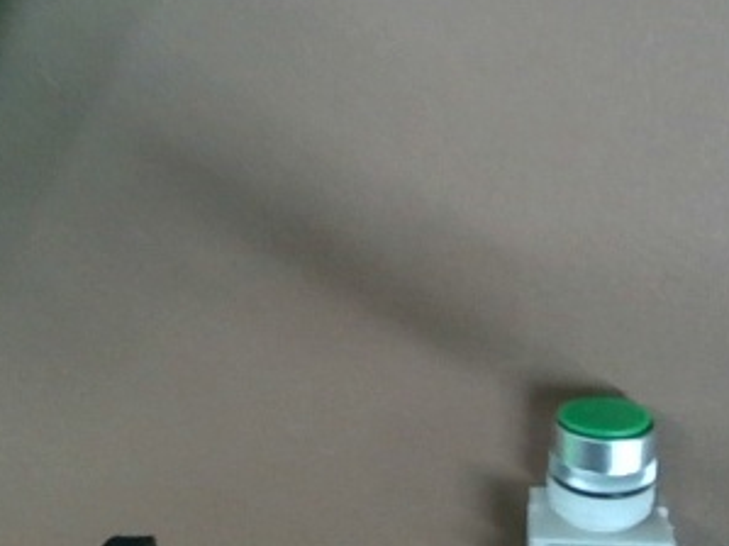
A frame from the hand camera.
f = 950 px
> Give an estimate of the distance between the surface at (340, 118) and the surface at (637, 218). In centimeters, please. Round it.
approx 8 centimeters
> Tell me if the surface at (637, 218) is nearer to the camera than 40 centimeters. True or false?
true
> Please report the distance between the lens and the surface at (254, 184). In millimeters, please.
The depth is 254 millimeters.
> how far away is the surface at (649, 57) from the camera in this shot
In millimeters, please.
228 millimeters or so.
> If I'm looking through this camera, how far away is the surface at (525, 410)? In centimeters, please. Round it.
Looks like 26 centimeters.
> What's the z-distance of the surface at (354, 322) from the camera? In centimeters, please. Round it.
Around 26 centimeters.
